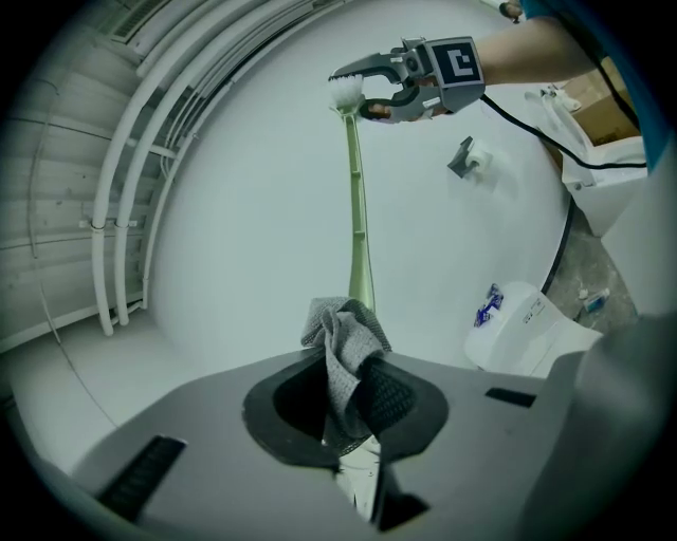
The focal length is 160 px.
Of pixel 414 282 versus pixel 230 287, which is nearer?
pixel 414 282

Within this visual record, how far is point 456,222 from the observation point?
635 mm

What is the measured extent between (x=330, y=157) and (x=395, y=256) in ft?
1.81

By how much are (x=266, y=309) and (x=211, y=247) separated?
0.50 meters

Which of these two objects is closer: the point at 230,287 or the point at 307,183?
the point at 307,183

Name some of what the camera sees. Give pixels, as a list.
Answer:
- bunched cloth (343,337)
- toilet brush (360,212)

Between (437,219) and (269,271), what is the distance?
848 mm

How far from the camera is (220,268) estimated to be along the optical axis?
809 millimetres

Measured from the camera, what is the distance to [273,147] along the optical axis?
26.50 inches

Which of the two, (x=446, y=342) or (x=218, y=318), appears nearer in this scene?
(x=446, y=342)

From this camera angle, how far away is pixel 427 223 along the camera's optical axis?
656mm

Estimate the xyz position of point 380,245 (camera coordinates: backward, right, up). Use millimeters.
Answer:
(-697, 194, 116)

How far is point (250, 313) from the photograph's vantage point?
82.7 centimetres

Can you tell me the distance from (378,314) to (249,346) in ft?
2.61

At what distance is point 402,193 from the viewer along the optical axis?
64.9 cm

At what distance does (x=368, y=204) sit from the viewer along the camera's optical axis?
67.3cm

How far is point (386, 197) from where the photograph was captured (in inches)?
26.00

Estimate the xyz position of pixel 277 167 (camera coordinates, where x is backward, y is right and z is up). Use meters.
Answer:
(-0.689, -0.296, 0.521)
